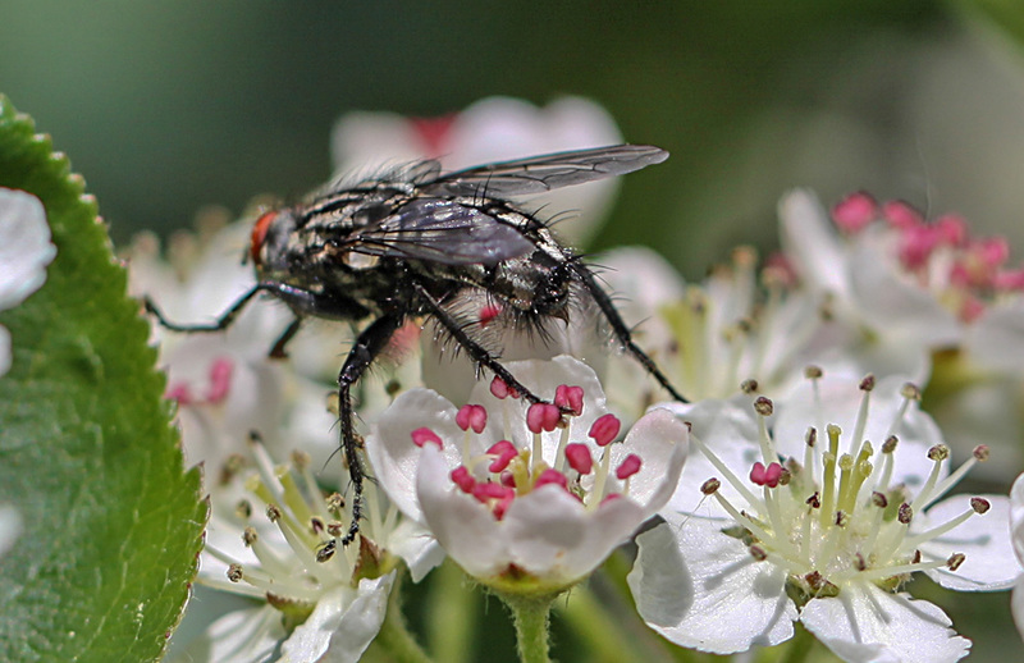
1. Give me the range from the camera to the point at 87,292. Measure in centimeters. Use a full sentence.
Seen from the camera, the point at 87,292 lies at a depth of 7 centimeters.
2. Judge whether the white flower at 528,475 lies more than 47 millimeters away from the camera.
yes
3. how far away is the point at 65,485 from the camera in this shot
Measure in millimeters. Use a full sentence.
The distance from the camera to the point at 65,485 is 64 millimeters.
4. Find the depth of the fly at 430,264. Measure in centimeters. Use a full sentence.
Seen from the camera, the fly at 430,264 lies at a depth of 7 centimeters.
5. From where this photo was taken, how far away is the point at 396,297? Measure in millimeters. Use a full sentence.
The camera sees the point at 396,297 at a depth of 74 millimeters.
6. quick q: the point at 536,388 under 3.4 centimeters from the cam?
no
